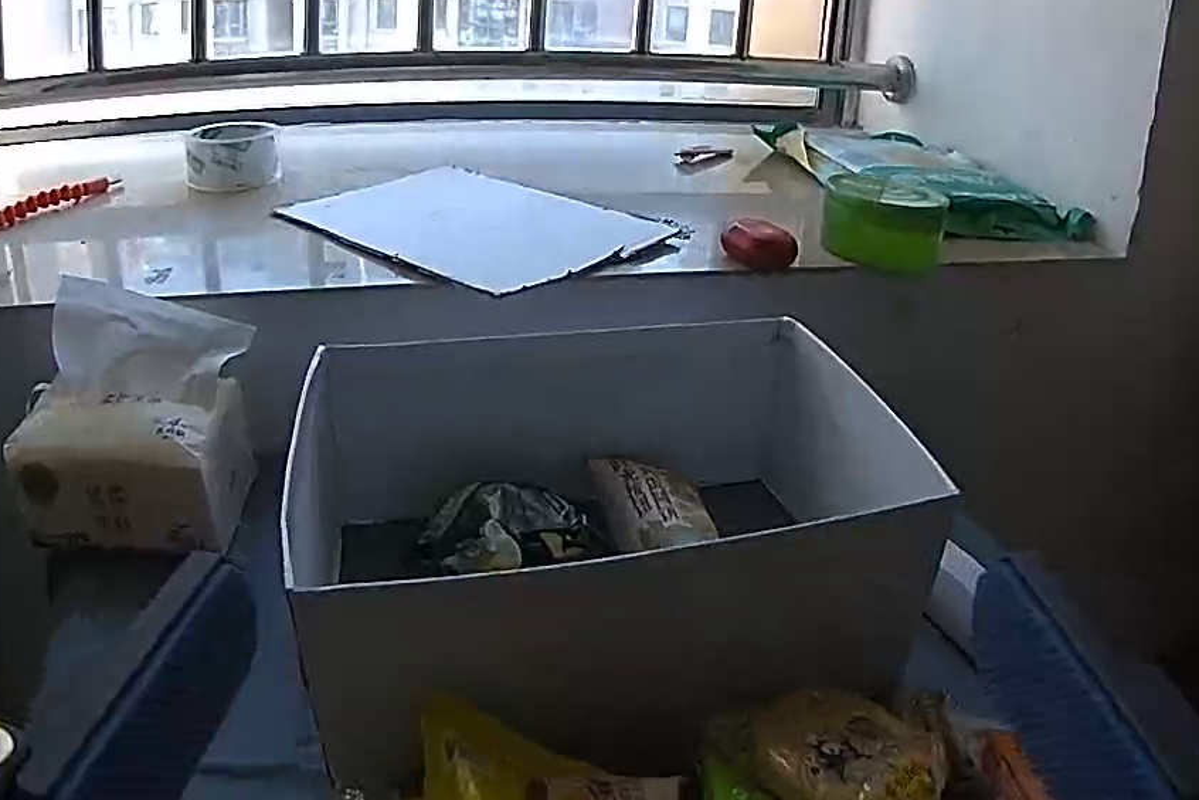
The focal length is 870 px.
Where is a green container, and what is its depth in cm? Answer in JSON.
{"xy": [885, 217], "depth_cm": 64.2}
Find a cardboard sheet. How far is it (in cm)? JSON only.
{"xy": [498, 237], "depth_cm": 64.4}
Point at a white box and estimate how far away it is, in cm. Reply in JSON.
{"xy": [608, 660], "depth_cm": 33.8}
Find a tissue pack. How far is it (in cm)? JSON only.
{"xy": [128, 448], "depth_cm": 42.1}
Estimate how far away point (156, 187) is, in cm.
73.7
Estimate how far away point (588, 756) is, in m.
0.359
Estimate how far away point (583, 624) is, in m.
0.325
